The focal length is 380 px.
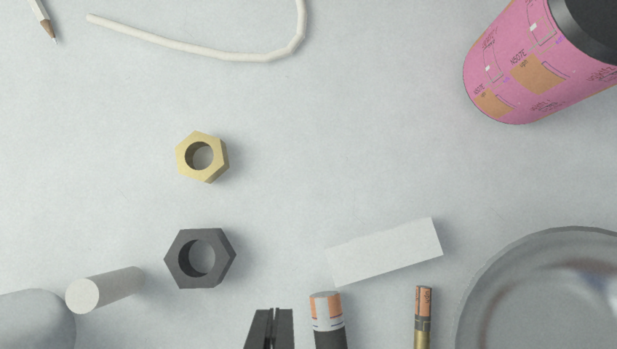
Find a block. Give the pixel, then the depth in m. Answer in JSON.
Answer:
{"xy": [383, 251], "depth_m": 0.249}

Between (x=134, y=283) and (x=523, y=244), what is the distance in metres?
0.253

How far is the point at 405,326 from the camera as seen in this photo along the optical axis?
0.259 metres

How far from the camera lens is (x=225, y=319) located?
0.262 meters

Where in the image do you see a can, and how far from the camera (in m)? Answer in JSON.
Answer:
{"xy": [542, 58], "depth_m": 0.191}

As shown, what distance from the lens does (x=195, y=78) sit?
0.933ft

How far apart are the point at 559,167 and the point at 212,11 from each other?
28.1 cm

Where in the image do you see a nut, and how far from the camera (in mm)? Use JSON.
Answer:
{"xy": [182, 262], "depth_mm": 255}

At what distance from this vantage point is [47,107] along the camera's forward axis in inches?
11.21

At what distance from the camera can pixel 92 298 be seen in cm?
21.1

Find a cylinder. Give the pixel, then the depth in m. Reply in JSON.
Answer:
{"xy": [103, 289], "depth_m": 0.216}

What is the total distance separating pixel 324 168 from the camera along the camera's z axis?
0.273m

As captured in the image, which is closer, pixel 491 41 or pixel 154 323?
pixel 491 41

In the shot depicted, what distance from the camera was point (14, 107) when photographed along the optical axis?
28.5 centimetres

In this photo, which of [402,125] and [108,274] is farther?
[402,125]

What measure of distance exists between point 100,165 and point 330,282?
7.44 inches

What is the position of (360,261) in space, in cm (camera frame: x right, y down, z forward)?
(3.4, 5.7, 24.8)

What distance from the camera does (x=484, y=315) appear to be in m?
0.251

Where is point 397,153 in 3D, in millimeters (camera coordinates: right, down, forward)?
(65, -16, 273)

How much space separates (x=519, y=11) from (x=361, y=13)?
0.120 m

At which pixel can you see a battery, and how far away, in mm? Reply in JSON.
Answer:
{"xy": [328, 320], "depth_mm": 240}
